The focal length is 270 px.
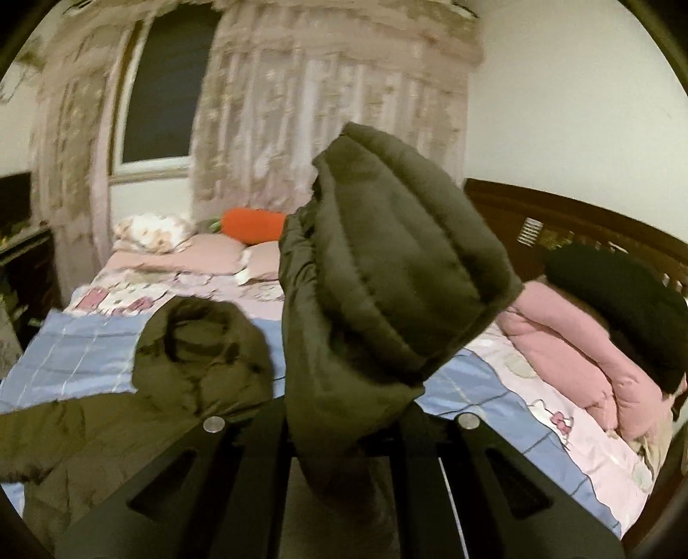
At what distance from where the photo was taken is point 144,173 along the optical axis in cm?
108.9

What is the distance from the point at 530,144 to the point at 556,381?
4.237 feet

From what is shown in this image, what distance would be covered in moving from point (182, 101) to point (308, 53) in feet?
2.46

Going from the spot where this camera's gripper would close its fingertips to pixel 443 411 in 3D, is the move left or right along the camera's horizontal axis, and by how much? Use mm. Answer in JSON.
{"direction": "right", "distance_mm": 204}

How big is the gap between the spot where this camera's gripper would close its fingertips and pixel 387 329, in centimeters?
6.4

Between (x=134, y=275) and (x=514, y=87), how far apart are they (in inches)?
89.08

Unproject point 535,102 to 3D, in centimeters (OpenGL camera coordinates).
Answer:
(112.1, 102.8, -94.5)

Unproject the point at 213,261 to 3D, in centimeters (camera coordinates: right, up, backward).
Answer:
(-53.0, 7.9, -101.1)

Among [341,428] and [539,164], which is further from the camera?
[539,164]

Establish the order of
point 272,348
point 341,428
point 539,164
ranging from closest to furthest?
point 341,428 < point 272,348 < point 539,164

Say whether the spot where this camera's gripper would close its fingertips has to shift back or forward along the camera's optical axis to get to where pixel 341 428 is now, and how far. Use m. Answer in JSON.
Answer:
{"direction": "back", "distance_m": 0.060}

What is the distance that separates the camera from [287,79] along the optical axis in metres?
1.07

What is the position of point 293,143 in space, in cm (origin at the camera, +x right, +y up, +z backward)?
(-24.6, 71.4, -123.8)

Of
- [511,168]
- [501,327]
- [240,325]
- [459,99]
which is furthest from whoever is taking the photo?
[459,99]

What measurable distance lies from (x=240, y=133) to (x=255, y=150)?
0.13 meters

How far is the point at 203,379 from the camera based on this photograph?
37.2 centimetres

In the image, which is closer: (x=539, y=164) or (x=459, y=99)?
(x=539, y=164)

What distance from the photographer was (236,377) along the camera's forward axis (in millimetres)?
391

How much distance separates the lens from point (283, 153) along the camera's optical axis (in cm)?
124.2

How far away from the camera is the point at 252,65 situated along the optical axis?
97.8 cm

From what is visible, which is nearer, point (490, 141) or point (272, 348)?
point (272, 348)

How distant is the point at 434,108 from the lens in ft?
4.44

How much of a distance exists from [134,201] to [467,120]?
2.19 m

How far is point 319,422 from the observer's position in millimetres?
70

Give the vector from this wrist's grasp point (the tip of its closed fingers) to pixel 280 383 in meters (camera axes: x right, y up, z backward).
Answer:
(-0.124, -0.172, -0.370)

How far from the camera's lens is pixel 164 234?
35.55 inches

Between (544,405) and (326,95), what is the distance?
1591 millimetres
